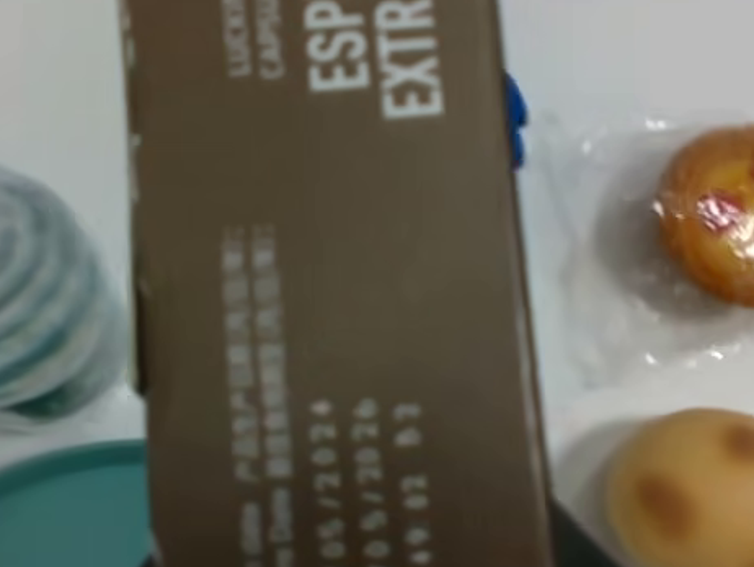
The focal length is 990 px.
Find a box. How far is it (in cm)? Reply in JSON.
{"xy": [348, 482], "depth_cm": 7.8}
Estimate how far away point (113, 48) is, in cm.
39.9
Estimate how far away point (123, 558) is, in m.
0.344
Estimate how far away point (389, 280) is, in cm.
7.9
